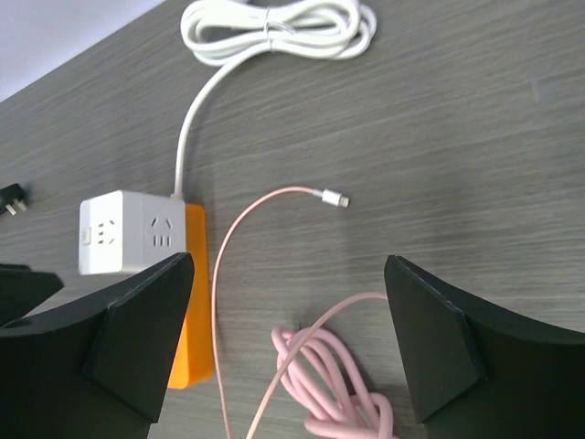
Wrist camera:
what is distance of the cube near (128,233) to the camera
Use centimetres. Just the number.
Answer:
25.6
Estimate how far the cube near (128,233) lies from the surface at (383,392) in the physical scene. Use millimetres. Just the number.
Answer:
209
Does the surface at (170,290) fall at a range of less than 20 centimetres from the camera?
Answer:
Yes
